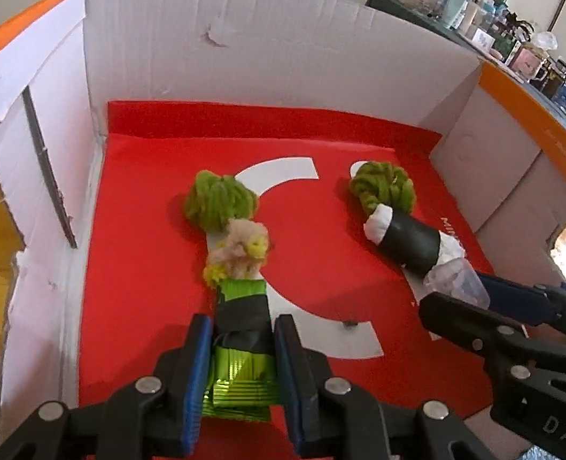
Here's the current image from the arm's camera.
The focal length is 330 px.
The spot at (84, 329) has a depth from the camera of 11.8 centimeters.
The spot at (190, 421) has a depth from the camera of 6.5 centimeters.
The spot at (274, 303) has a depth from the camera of 15.1 centimeters.
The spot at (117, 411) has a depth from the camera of 5.9 centimeters.
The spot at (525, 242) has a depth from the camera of 18.6 centimeters.
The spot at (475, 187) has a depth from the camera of 22.8 centimeters.
